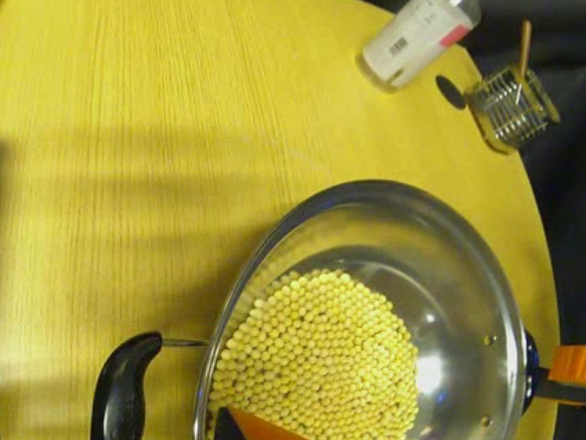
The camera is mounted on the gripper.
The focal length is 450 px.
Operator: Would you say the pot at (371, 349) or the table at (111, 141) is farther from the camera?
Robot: the pot
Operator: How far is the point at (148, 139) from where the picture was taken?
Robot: about 28.3 centimetres
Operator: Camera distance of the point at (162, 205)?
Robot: about 26.9 centimetres
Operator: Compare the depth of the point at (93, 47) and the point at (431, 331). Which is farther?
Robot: the point at (431, 331)
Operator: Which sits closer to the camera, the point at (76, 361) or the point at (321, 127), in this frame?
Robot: the point at (76, 361)
